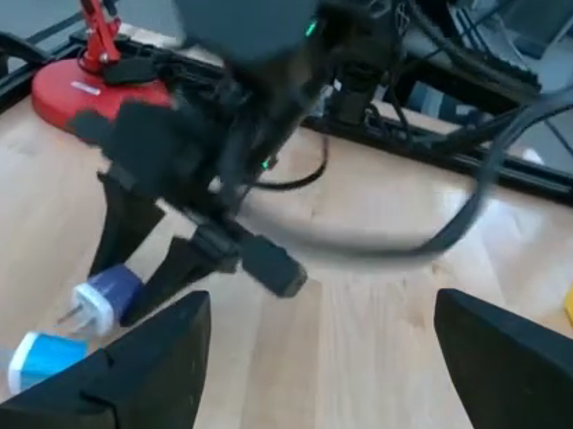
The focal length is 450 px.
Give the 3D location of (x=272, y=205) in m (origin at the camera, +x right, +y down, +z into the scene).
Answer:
(-0.014, -0.009, 0.456)

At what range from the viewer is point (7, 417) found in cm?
3.9

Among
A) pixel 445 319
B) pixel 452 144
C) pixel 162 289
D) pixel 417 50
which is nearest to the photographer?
pixel 445 319

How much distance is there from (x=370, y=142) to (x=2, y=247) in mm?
449

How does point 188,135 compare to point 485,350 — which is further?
point 188,135

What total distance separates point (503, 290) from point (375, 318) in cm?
16.3

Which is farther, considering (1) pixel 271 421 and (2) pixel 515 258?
(2) pixel 515 258

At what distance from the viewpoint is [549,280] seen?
0.487m

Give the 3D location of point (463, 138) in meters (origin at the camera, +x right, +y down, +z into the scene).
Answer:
(0.238, -0.102, 0.611)

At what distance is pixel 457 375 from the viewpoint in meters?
0.094

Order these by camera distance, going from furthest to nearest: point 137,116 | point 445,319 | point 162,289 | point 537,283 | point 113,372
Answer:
point 537,283 → point 162,289 → point 137,116 → point 445,319 → point 113,372

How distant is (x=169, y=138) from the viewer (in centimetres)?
22.5

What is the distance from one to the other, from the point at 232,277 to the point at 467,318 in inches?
11.38

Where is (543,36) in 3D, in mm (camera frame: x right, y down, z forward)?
(916, -635, 1628)

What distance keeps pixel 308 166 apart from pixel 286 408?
0.306 m

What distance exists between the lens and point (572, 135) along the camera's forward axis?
10.127ft

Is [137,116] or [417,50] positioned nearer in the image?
[137,116]

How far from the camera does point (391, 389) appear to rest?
32.3 cm

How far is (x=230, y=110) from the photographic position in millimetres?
248

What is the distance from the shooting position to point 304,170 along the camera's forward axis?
1.726 feet

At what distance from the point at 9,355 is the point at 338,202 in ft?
1.092

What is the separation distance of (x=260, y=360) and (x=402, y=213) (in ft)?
0.876

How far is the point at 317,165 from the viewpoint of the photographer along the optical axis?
0.541 m
